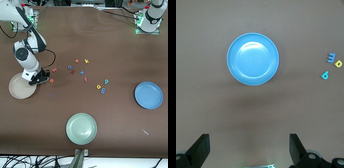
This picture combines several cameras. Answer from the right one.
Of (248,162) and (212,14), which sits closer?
(212,14)

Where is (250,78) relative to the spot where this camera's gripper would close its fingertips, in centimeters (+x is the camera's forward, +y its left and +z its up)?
(38.4, 2.5, 8.7)

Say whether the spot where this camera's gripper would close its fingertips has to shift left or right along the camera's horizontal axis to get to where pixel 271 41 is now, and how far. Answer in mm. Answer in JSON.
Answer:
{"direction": "right", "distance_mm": 52}

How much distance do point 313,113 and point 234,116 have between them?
0.358 meters

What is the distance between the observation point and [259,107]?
0.592 m

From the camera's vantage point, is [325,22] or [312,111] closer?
[325,22]

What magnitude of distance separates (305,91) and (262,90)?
181mm

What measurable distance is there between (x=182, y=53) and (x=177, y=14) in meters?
0.139

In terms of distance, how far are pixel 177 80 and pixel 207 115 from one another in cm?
19.3

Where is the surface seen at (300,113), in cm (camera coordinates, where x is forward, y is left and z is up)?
(60.8, -18.0, -13.3)

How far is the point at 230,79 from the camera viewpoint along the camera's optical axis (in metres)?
0.556

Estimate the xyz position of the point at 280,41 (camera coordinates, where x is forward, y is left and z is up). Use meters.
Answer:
(0.528, -0.079, 0.166)

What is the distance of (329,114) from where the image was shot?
616 mm

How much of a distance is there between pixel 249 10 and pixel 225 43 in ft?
0.486

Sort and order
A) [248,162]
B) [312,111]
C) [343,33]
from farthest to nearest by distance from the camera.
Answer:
[248,162] → [312,111] → [343,33]

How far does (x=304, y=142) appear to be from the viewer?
25.47 inches

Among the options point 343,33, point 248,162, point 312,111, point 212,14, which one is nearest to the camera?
point 212,14

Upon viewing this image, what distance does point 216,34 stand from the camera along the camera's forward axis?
512mm

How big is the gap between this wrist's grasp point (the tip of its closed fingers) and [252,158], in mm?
581

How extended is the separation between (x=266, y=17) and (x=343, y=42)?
1.056 ft

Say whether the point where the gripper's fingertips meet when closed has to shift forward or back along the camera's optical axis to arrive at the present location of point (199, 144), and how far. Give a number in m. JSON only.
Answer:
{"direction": "back", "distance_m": 0.039}

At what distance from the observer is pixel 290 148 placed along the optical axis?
14.6 centimetres

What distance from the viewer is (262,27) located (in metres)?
0.513

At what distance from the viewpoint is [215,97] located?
1.878ft

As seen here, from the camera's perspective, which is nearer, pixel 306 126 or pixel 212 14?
pixel 212 14

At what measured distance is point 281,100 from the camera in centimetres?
58.8

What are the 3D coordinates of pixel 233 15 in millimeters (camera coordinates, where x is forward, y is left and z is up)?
(498, 100, 253)
